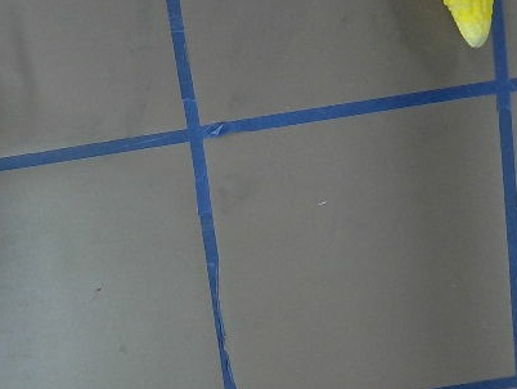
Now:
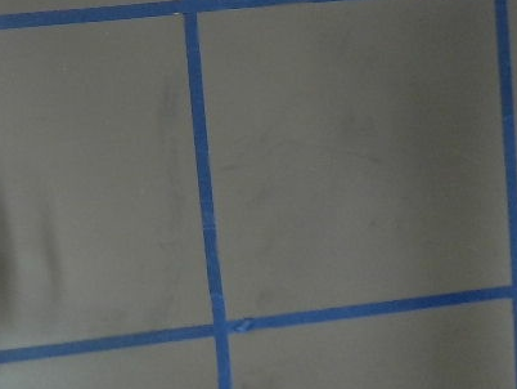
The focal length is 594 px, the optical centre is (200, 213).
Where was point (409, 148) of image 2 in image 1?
out of view
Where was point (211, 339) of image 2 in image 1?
[186, 144]
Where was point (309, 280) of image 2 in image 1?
[281, 81]
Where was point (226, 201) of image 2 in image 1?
[194, 2]
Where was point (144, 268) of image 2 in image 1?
[116, 75]
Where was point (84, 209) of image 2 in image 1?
[53, 17]
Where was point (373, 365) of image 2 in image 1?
[351, 167]
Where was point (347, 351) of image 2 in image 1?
[324, 153]
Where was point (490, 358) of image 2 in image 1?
[475, 158]
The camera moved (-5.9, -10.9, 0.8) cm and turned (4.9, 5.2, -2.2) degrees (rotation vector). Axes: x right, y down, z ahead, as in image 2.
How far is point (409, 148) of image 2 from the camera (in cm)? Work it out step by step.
Same point in image 1: out of view, so can't triangulate
Estimated depth ≈ 44.6 cm
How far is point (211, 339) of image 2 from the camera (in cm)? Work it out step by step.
Same point in image 1: (186, 144)
Lens distortion: small
Corrected for the turn = (186, 144) rotated by (-4.9, -5.2, 2.2) degrees = (134, 193)
Disparity in y = 193 - 339 = -146 px
Pixels from centre = 193 - 213 = -20 px
Depth = (focal length * move down - pixels from centre * move ahead) / disparity = (594 * (-10.9) - (-20) * 0.8) / (-146) = (-6474.6 - (-16)) / (-146) = -6458.6 / (-146) = 44.2 cm
